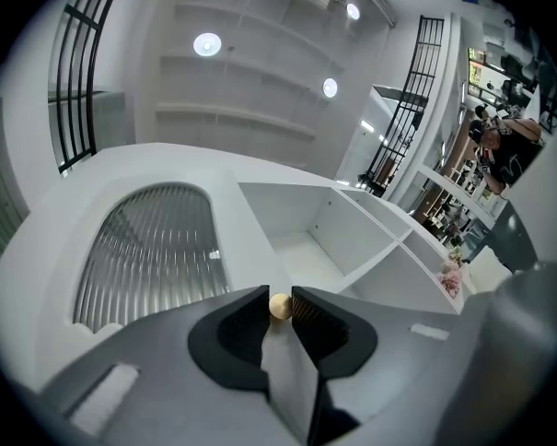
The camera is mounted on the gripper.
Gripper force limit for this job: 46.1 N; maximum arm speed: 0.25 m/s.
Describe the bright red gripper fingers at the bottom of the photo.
The gripper fingers are black, not red.
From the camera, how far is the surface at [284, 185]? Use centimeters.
roughly 41.0 cm
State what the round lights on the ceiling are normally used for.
They are used to light up the room.
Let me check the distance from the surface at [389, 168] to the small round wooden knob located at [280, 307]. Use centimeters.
roughly 468.5 cm
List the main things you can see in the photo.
White cabinet with open compartments, gripper, round knob, ceiling lights, black bars, a person, pink flowers
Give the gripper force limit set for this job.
46.1 N
